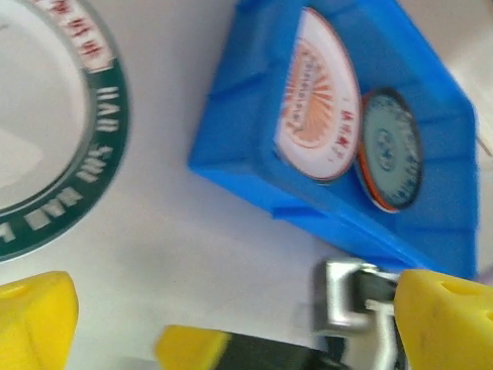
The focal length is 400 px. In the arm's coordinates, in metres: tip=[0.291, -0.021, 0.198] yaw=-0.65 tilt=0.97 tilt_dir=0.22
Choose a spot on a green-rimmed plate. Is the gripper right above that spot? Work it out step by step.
Green-rimmed plate: pixel (2, 94)
Where the gripper would land: (14, 261)
Offset right in the picture ≈ -0.018 m
Offset up in the picture ≈ 0.094 m
Picture right, in the arm's axes = (cos(yaw), sin(yaw)) = (cos(-0.65), sin(-0.65)) = (0.796, -0.605)
Picture up, in the arm's axes = (-sin(yaw), cos(yaw)) = (0.605, 0.796)
Move = offset right × picture right + offset up × picture up = -0.018 × (0.796, -0.605) + 0.094 × (0.605, 0.796) = (0.043, 0.086) m
Target = tip + move = (0.291, -0.021) + (0.043, 0.086) = (0.334, 0.065) m
Distance to move = √(0.043² + 0.086²) = 0.096 m
Lined up (within 0.02 m)? 0.096 ≥ 0.02, so no
